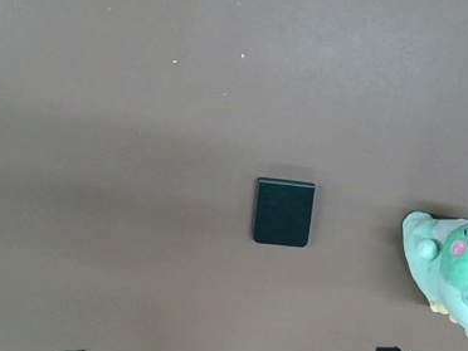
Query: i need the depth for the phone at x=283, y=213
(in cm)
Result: 62.0 centimetres.
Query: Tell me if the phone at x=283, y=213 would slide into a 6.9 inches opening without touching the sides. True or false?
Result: True.
